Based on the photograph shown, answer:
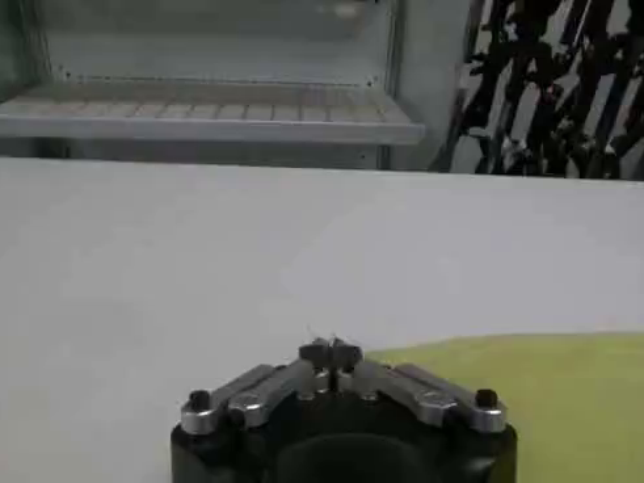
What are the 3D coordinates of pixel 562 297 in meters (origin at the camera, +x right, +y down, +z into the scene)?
(0.158, 0.037, 0.291)

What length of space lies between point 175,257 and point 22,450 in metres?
0.151

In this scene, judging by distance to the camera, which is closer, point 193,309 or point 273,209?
point 193,309

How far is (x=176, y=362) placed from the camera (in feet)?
0.706

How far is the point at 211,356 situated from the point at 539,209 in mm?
338

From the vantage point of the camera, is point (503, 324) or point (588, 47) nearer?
point (503, 324)

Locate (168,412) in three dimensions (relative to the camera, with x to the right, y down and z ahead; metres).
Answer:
(-0.069, 0.076, 0.189)

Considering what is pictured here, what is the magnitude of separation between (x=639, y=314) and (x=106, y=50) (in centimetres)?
120.7

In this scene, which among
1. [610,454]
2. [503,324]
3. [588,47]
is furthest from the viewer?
[588,47]

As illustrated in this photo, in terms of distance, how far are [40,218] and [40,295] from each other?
113 mm

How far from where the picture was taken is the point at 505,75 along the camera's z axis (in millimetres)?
987

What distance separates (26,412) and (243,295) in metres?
0.124

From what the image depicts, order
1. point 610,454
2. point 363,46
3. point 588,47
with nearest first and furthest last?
1. point 610,454
2. point 588,47
3. point 363,46

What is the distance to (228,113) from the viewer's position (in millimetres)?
900

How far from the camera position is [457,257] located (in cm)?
32.6

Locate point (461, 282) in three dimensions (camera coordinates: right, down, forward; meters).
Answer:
(0.094, 0.028, 0.298)

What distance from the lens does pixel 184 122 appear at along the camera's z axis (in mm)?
833

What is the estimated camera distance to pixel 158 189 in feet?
1.310

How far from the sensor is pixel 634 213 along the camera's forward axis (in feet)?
1.379

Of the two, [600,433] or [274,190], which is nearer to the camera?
[600,433]

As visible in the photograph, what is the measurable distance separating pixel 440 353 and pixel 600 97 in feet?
3.514

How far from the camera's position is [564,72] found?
86.2cm

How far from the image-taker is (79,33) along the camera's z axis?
1.047 m
